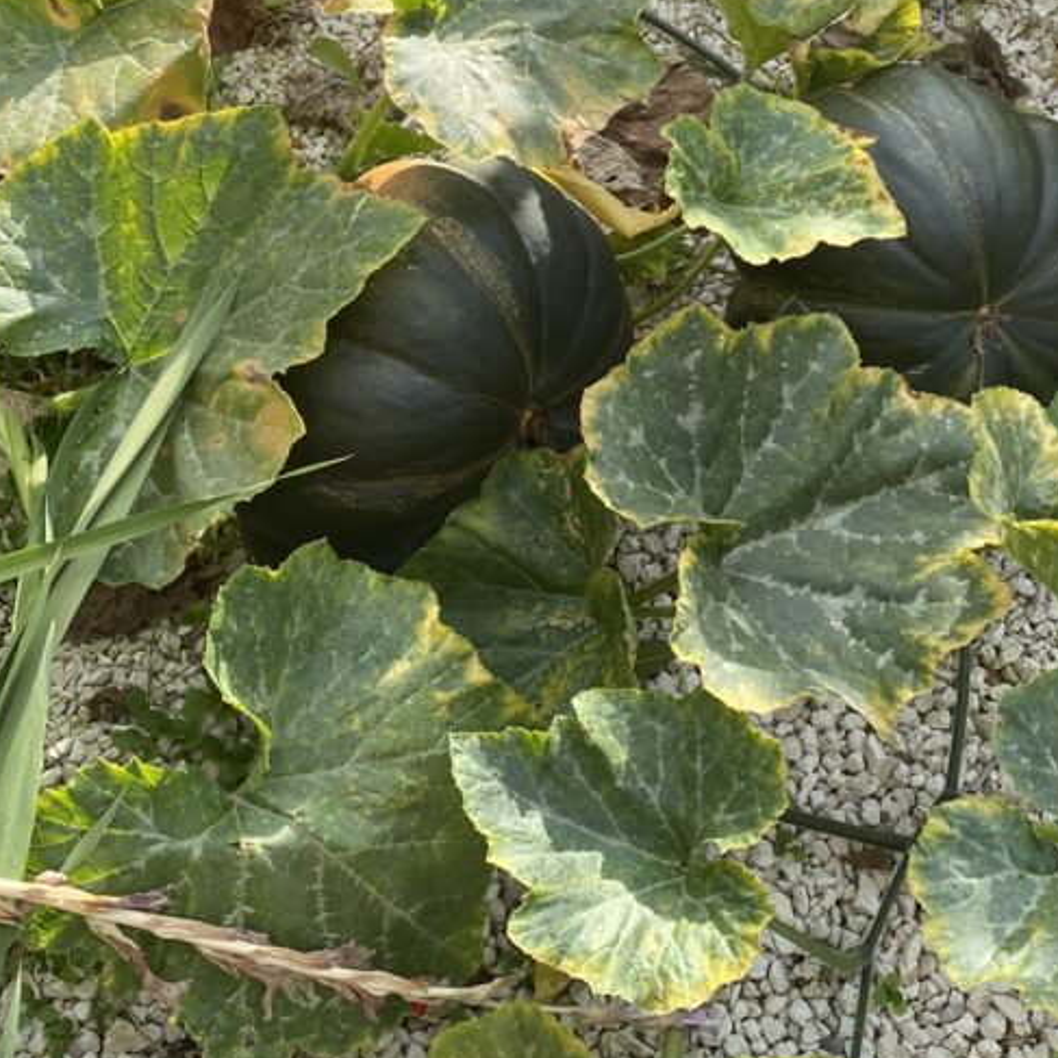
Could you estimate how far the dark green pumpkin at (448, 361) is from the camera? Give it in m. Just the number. 1.52
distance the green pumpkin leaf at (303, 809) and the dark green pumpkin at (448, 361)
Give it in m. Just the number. 0.28
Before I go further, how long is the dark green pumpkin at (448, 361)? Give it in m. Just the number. 0.26
